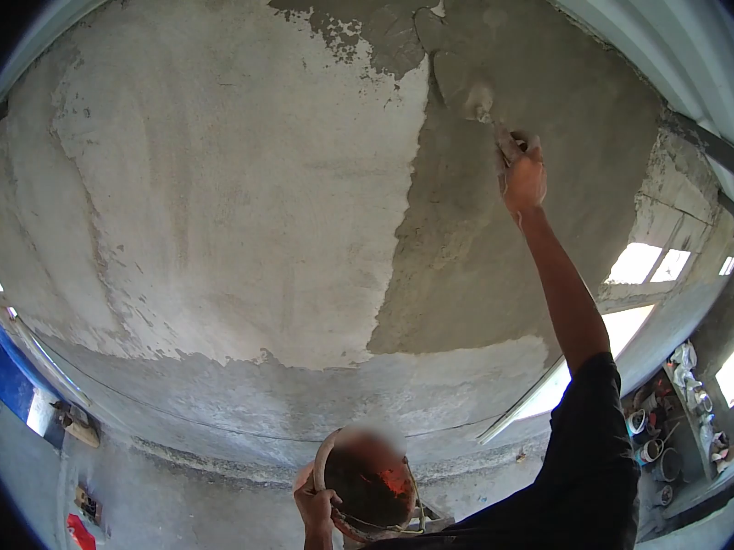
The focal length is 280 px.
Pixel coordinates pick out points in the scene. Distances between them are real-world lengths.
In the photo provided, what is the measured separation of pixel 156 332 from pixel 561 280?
44.50 inches

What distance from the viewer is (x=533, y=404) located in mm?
1289

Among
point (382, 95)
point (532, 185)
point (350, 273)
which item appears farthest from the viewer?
point (350, 273)

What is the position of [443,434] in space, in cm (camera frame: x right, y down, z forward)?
(47.3, 102.3, 155.4)

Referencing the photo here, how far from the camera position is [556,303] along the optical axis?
332 millimetres

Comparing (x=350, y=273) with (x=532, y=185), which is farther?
(x=350, y=273)

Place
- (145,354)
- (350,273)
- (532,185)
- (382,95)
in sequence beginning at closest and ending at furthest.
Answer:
(532,185) < (382,95) < (350,273) < (145,354)

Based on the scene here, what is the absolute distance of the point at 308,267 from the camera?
65.9cm

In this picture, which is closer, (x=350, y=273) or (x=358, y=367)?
(x=350, y=273)

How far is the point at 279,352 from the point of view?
87.3cm

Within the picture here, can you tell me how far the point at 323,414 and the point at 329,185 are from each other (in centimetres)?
107.9

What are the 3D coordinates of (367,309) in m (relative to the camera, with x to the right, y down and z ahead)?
(0.001, 0.094, 0.766)

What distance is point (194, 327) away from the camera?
78.3 cm

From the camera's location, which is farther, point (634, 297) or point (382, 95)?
point (634, 297)

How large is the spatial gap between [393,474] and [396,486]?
0.116 feet

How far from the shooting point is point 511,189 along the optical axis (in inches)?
13.80

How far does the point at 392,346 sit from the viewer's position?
889mm

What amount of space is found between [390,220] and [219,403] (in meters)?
1.205

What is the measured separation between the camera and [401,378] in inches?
41.01

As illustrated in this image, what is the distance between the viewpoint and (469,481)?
200.6cm

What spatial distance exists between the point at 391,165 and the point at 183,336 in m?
0.845

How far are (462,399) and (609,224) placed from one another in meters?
1.032

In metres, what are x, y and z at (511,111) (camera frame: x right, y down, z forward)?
(0.279, -0.323, 0.435)
